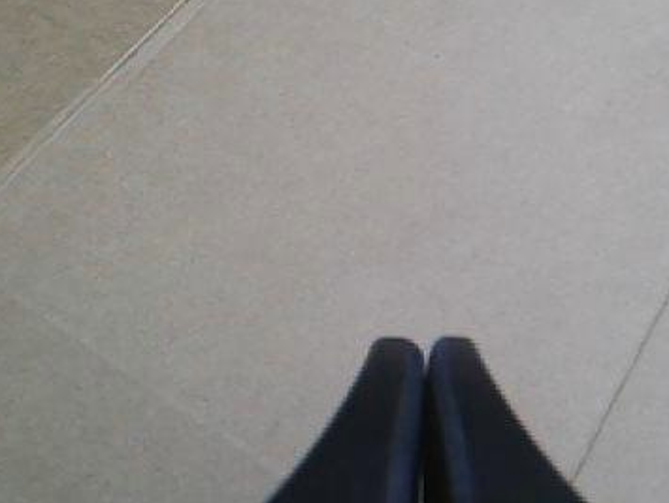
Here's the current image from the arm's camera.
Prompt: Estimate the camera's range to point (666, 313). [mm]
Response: roughly 251 mm

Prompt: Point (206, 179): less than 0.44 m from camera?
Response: yes

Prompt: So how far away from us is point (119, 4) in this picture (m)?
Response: roughly 0.329 m

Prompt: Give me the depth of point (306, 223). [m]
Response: roughly 0.278 m

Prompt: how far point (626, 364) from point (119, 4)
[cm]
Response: roughly 21.0 cm

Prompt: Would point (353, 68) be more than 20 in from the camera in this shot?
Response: no

